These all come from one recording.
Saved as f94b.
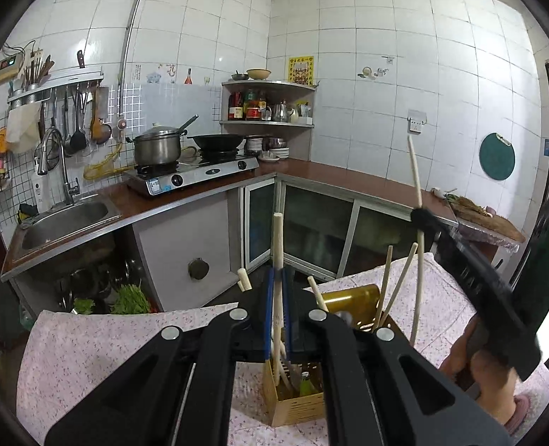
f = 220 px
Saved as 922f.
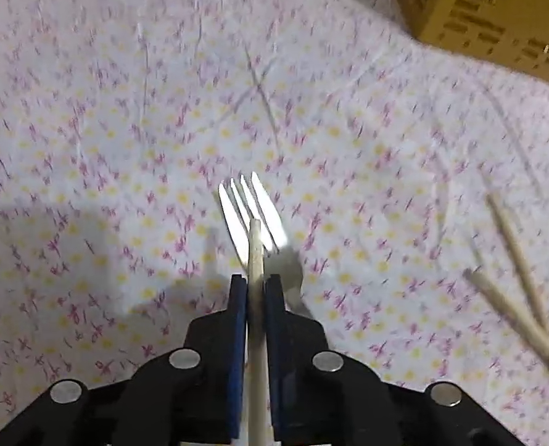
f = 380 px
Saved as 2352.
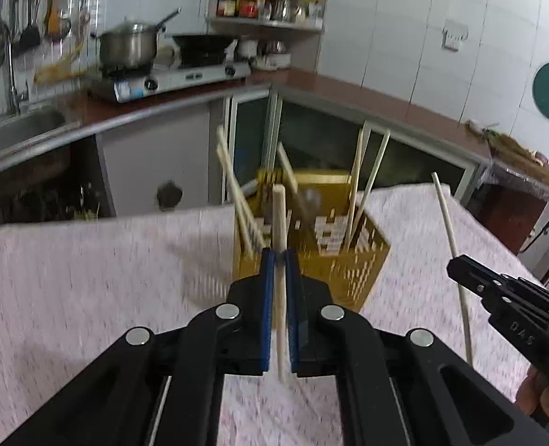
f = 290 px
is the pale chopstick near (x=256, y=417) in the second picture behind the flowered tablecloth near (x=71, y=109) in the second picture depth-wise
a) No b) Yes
a
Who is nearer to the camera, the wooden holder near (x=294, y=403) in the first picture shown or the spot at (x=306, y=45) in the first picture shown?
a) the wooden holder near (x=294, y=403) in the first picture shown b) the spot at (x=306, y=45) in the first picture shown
a
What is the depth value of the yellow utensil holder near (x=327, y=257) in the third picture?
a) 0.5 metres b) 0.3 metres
b
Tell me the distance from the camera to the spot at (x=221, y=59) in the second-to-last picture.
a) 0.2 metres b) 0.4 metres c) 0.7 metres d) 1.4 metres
a
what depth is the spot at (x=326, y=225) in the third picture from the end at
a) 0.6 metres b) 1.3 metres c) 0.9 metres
b
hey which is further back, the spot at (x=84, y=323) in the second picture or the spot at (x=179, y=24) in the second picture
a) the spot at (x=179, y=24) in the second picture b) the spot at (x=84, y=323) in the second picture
a
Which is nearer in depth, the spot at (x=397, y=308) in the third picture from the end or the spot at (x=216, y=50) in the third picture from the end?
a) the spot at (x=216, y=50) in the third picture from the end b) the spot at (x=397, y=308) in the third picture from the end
b
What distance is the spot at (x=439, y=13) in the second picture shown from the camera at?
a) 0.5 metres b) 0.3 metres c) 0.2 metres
c
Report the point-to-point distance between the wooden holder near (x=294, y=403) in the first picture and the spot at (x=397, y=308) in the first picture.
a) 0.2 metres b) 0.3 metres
b
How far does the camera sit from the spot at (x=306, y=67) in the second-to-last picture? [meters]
0.2 metres
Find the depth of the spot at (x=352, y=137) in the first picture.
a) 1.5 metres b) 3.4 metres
a
